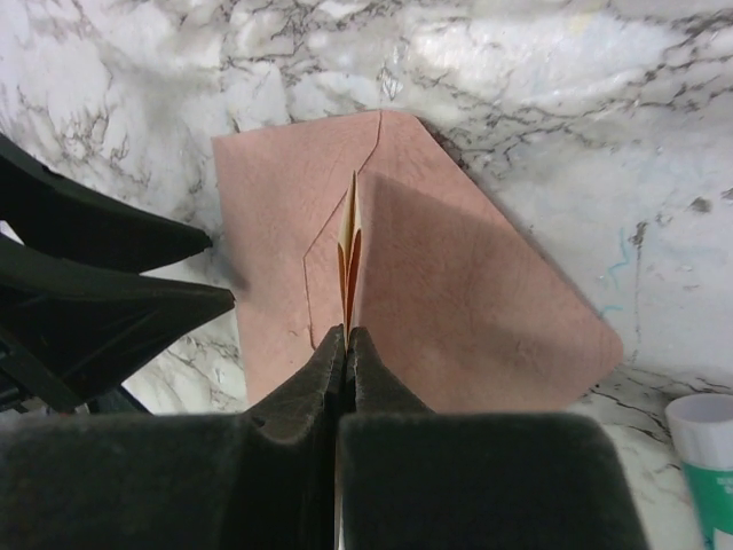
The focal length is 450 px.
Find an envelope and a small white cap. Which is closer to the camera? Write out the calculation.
Envelope: pixel (470, 315), depth ≈ 16.7 cm
Small white cap: pixel (701, 418), depth ≈ 11.8 cm
Depths: 11.8 < 16.7
Closer: small white cap
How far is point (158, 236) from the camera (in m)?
0.233
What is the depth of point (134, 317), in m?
0.193
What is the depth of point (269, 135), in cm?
20.8
